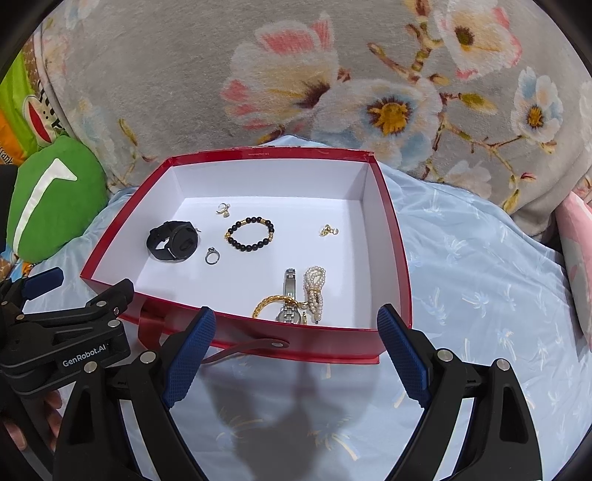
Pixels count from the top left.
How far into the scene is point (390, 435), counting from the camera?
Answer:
Estimated at 14.6 cm.
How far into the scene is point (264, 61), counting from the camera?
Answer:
Estimated at 23.5 cm.
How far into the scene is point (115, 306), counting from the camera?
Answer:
Estimated at 10.7 cm.
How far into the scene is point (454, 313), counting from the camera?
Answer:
Estimated at 23.7 cm.
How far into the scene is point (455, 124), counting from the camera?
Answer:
Estimated at 27.0 cm.
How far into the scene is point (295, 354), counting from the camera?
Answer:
Estimated at 20.4 cm.
